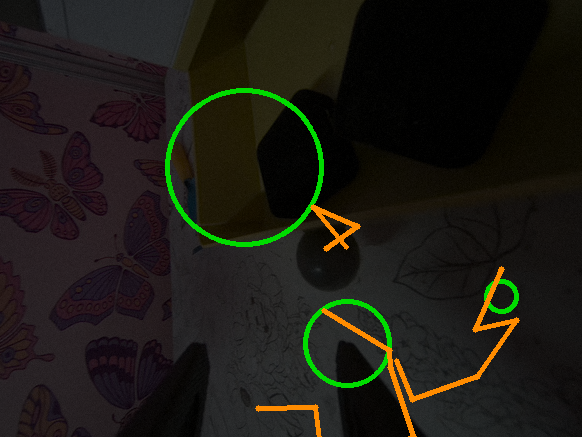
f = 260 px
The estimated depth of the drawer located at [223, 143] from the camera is 8.0 inches.
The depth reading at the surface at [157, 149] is 24.3 inches.
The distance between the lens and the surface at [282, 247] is 8.1 inches.
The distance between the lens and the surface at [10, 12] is 4.6 inches.
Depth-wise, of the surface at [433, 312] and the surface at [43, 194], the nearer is the surface at [433, 312].
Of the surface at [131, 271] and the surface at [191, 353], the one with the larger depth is the surface at [131, 271].
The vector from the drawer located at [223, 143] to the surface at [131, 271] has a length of 19.0 inches.
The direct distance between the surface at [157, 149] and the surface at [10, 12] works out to 21.2 inches.
